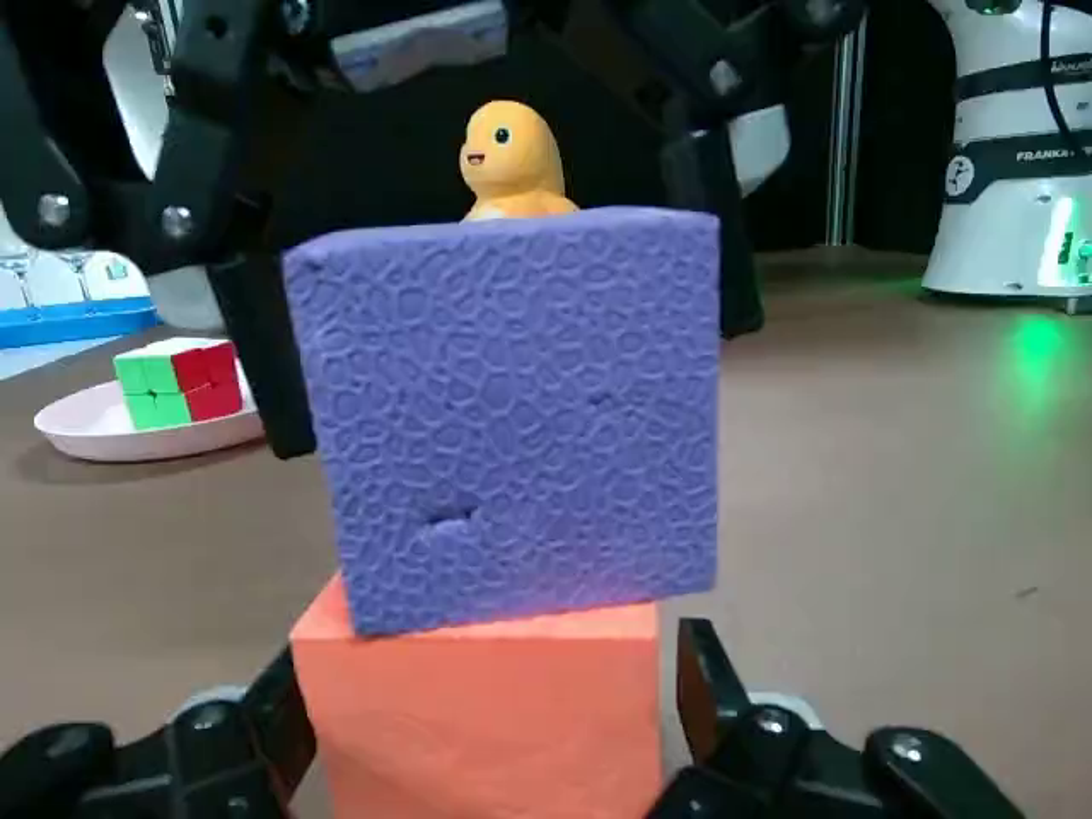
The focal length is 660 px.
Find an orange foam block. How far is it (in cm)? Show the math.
Pixel: (487, 698)
Edges: (304, 697), (659, 697)
Span in pixels = 659 − 304 = 355 px
True span ≈ 5.7 cm
Depth = focal length × true span / span in pixels = 660 × 5.7 / 355 = 10.6 cm
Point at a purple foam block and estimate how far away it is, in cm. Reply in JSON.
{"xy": [511, 412], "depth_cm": 9.3}
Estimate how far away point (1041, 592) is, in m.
0.204
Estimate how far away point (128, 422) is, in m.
0.438
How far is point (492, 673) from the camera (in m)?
0.103
